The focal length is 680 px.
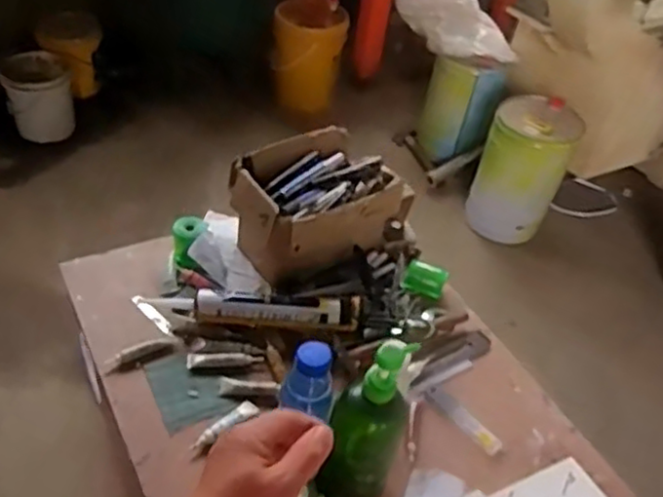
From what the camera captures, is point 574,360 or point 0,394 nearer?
point 0,394

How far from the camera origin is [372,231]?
1.196 metres

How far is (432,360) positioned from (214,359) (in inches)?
13.38

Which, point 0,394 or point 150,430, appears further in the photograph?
point 0,394

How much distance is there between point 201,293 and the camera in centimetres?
101.3

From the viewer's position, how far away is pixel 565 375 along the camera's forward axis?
2312mm

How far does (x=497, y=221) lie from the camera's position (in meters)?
2.542

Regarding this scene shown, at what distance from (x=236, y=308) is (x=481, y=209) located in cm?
174.4

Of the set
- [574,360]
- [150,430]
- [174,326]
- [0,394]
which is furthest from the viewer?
[574,360]

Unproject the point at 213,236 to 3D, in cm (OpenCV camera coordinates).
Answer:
(-20.6, -2.0, 116.6)

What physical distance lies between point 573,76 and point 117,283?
7.005 ft

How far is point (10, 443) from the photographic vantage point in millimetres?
1753

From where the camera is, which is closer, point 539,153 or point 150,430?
point 150,430

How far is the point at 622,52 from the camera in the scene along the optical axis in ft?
8.374

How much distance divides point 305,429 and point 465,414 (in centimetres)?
52.6

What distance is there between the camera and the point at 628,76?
262.2 centimetres

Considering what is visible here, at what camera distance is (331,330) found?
1044mm

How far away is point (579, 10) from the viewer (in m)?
2.399

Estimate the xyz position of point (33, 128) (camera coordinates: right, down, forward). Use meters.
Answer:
(-1.180, -0.475, 2.650)

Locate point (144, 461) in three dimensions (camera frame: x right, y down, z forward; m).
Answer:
(-0.251, 0.287, 0.874)

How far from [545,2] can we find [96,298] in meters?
1.979

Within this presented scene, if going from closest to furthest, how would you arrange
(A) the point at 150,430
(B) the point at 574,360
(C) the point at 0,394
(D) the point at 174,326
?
(A) the point at 150,430 < (D) the point at 174,326 < (C) the point at 0,394 < (B) the point at 574,360

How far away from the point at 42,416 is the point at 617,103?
2.318 meters
